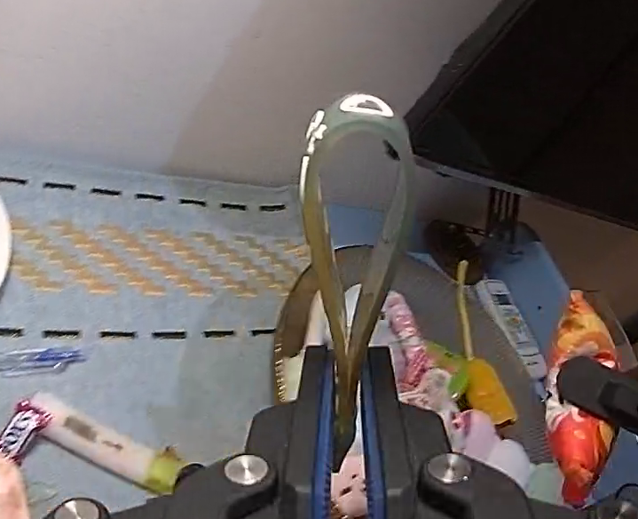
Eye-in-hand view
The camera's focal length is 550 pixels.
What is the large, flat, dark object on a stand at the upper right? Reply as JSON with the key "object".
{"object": "screen"}
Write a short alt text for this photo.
Gripper holding a looped strap over a cluttered table
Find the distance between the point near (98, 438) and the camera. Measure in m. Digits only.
0.293
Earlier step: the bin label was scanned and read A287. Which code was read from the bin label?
A287
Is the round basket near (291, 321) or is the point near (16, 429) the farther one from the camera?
round basket
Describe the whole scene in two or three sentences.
A black gripper holds a looped, translucent greenish strap above a table covered with a light blue patterned cloth. Behind it is a round container full of small colourful items, with a tube and other odds and ends lying around. A dark screen on a stand is at the upper right, in front of a plain pale wall.
